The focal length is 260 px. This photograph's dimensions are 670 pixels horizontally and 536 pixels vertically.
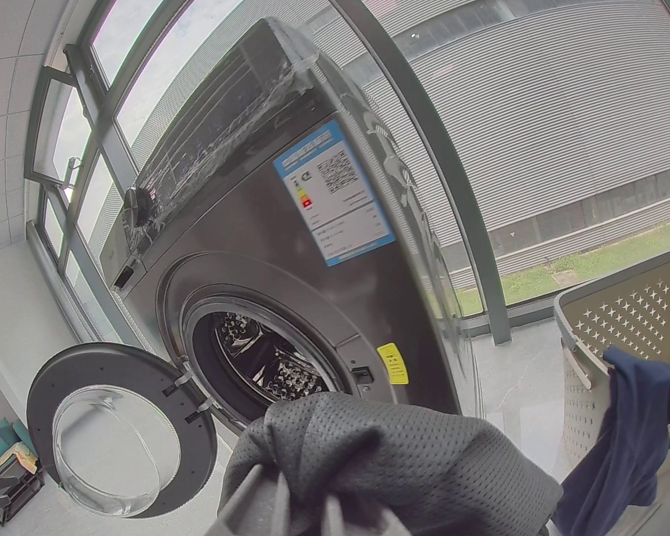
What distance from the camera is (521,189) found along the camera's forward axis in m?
0.796

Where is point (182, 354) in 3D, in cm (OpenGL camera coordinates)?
(-31.0, -17.2, -44.3)

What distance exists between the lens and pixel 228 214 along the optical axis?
257mm

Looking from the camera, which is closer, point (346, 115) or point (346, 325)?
point (346, 115)

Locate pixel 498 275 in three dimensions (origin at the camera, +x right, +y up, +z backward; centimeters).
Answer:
(53.3, -1.1, -77.1)

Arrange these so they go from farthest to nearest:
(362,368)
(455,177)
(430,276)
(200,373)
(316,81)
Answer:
(455,177), (200,373), (362,368), (430,276), (316,81)

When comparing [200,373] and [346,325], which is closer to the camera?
[346,325]

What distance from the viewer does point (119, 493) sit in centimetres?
30.1

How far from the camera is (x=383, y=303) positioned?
23.4 centimetres

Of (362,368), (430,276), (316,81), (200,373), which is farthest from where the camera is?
(200,373)

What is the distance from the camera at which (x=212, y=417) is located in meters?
0.481

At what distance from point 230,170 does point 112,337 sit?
11.196ft

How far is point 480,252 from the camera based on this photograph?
0.768 m

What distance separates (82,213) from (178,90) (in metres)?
1.821

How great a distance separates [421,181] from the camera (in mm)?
853

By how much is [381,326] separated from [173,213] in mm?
280

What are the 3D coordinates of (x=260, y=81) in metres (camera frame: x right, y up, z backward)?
(-0.057, 0.162, -0.189)

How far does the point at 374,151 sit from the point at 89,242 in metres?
3.003

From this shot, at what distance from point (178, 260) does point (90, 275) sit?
2835 mm

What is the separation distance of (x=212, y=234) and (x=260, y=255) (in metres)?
0.068

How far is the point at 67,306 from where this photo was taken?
231.6 cm

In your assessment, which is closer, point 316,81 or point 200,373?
point 316,81

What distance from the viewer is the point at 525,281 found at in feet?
2.891
